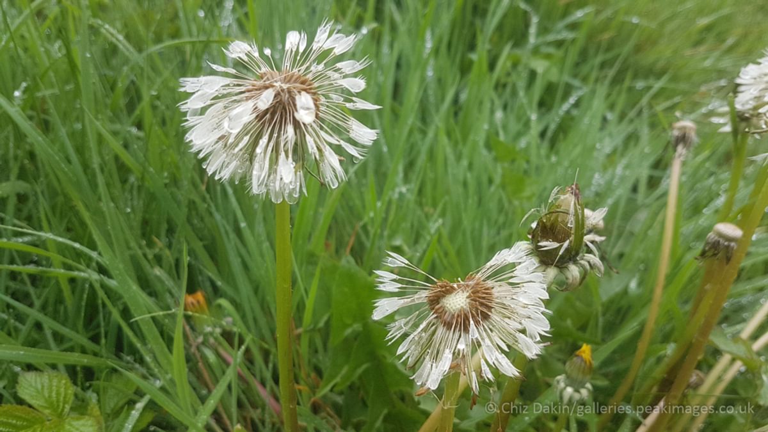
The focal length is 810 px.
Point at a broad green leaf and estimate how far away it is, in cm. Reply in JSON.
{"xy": [47, 392], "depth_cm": 23.2}
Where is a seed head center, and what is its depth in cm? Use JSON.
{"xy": [284, 95], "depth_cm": 19.2}
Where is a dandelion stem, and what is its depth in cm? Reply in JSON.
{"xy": [657, 290], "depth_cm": 25.0}
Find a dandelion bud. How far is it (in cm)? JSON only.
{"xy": [568, 239], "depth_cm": 19.6}
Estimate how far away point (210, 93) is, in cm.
19.5
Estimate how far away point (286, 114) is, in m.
0.19
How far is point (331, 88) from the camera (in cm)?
20.2
